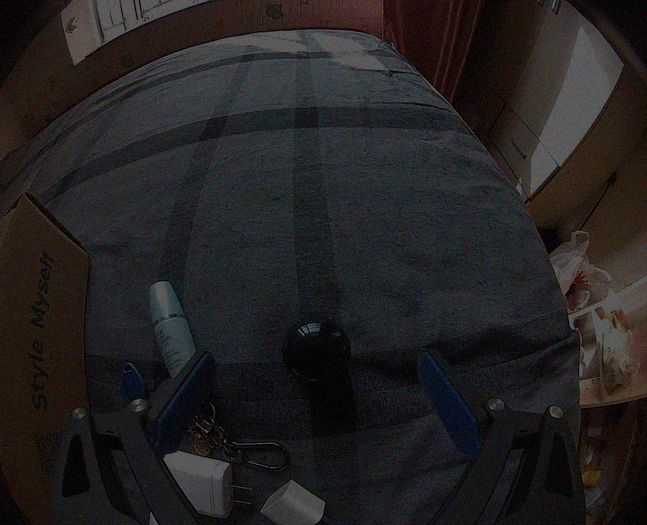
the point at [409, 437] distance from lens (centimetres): 13
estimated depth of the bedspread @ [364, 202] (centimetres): 20
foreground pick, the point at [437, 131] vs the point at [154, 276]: point at [154, 276]
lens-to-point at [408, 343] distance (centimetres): 16
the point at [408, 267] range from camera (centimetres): 18
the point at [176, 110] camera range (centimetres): 28
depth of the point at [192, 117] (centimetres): 26
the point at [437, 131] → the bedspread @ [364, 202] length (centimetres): 17
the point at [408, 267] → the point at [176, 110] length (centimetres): 40
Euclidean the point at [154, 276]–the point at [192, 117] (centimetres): 25
